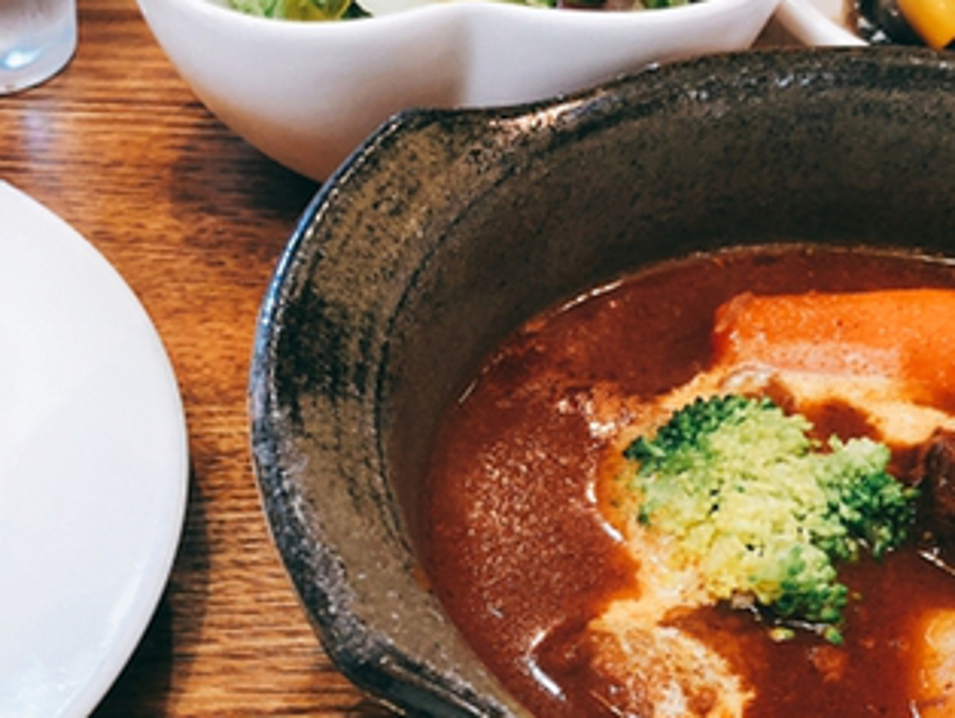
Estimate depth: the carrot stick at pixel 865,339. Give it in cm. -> 34.5 centimetres.
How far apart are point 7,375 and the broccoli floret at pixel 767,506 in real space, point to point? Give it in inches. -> 4.8 inches.
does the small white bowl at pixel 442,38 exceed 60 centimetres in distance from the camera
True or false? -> False.
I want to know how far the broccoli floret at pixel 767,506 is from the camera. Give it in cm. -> 30.7 centimetres.
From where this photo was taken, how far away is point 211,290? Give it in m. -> 0.387 metres.
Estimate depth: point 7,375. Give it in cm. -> 34.8 centimetres.
